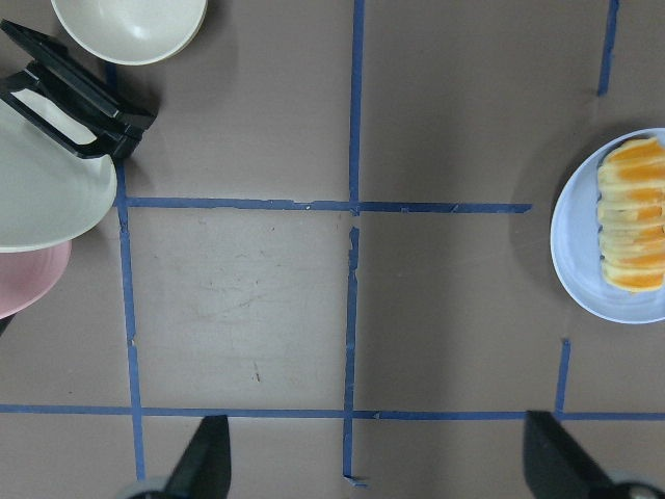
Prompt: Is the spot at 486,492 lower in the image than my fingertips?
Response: Yes.

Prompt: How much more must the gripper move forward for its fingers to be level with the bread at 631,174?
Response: 0.310 metres.

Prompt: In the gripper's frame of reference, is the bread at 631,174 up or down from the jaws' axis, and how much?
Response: 0.096 metres up.

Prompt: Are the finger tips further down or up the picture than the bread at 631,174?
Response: Down.

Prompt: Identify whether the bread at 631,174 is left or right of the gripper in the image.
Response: Right.

